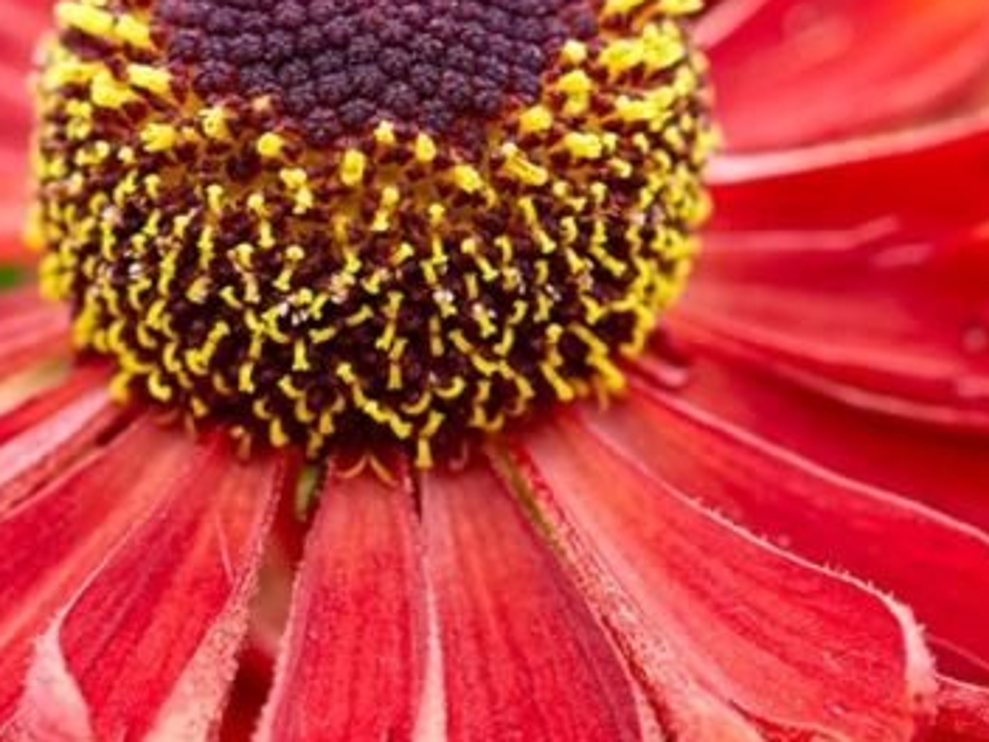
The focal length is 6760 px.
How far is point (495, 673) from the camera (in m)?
0.195
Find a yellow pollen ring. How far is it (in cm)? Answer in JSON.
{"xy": [377, 209], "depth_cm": 20.0}
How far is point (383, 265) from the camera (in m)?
0.199
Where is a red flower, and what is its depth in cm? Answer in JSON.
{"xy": [366, 338], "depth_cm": 20.0}
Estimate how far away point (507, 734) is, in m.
0.193
